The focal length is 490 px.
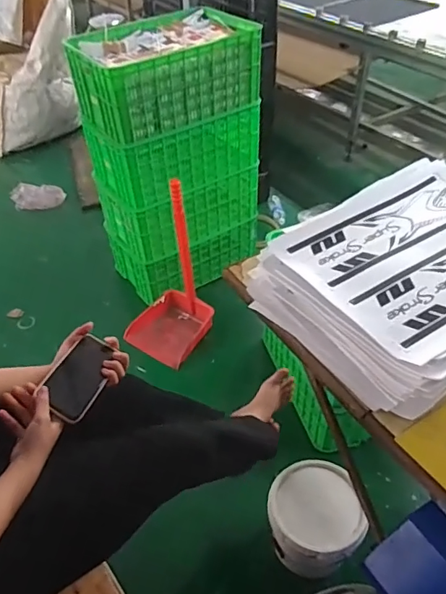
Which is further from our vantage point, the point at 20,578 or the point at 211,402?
the point at 211,402

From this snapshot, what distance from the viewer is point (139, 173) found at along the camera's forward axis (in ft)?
5.873

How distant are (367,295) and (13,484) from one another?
0.503 m

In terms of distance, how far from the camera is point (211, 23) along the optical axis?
193.6 centimetres

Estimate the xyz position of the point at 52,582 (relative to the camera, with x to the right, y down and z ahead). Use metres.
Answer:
(-0.237, 0.398, 0.631)

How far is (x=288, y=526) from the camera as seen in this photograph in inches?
45.84

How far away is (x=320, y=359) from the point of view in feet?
1.936

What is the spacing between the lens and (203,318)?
201.8cm

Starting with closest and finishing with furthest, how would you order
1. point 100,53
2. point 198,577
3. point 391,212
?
1. point 391,212
2. point 100,53
3. point 198,577

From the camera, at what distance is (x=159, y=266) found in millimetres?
2032

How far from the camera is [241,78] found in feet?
5.952

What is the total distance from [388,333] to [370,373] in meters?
0.051

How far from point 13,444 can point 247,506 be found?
1.482m

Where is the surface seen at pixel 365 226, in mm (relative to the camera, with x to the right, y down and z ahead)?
(183, -88, 647)

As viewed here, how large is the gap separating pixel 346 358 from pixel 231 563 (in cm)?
166.6

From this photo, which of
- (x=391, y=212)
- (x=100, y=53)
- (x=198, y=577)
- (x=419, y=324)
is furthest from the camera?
(x=198, y=577)

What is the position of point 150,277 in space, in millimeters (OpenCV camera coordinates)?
(-309, -72, 2049)

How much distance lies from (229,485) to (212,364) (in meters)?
0.557

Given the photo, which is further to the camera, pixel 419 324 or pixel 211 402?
pixel 211 402

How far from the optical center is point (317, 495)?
46.48 inches

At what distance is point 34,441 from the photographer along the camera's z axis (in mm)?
656

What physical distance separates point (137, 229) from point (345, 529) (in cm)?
131.6

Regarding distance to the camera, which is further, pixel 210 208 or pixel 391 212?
pixel 210 208
